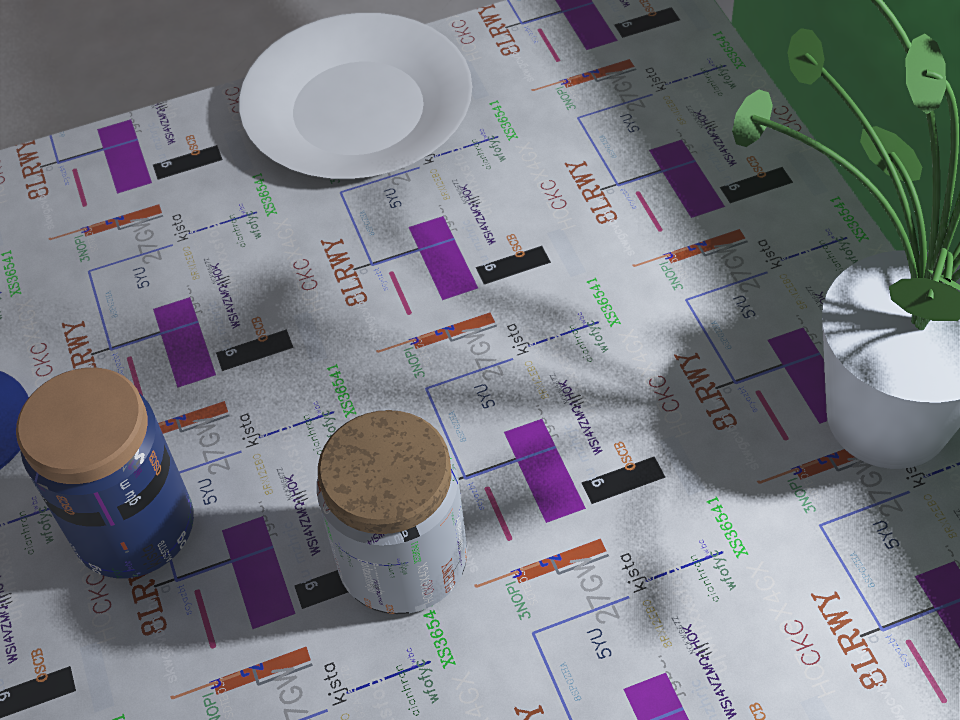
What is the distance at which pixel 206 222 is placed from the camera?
1.067 m

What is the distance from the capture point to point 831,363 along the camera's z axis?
0.863 meters

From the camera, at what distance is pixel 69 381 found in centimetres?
83.1

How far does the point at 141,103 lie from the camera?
211.9 centimetres

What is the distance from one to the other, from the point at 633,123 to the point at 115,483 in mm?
500

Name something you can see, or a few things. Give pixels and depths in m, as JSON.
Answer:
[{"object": "plate", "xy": [355, 95], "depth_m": 1.130}]

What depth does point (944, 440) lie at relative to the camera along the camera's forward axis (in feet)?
2.921

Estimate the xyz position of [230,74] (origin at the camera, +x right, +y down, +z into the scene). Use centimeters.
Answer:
(-37.0, -42.4, 214.5)

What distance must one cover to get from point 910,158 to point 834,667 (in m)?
0.296

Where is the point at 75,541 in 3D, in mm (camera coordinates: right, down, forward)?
(-242, 109, 866)

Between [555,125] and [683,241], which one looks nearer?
[683,241]

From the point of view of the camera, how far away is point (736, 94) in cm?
111.5

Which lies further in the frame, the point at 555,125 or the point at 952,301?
the point at 555,125

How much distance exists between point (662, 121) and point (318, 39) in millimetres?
283

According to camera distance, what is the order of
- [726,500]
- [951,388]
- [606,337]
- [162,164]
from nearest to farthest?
[951,388]
[726,500]
[606,337]
[162,164]

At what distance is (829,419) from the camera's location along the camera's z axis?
92.8 centimetres

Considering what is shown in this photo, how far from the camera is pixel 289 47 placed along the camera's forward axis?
1.147 m

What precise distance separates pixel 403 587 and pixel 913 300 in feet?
1.086
